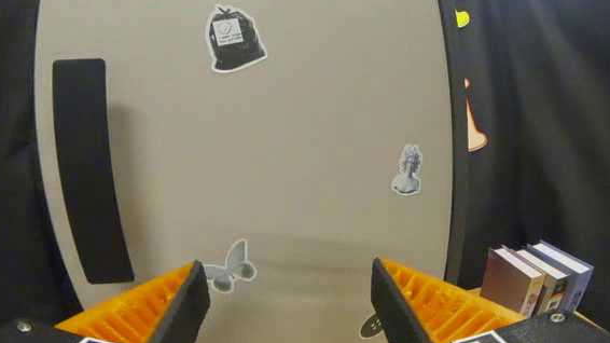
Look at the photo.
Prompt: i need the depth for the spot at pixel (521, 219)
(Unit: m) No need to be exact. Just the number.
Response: 1.13

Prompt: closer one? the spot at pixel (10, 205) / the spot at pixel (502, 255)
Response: spot at pixel (502, 255)

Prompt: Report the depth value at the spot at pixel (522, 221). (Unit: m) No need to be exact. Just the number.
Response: 1.13

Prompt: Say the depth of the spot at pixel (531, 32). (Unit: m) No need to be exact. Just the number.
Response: 1.05

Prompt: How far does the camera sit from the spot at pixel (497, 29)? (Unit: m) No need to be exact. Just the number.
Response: 1.24

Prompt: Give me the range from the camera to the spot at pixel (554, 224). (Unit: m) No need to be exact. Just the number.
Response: 0.96

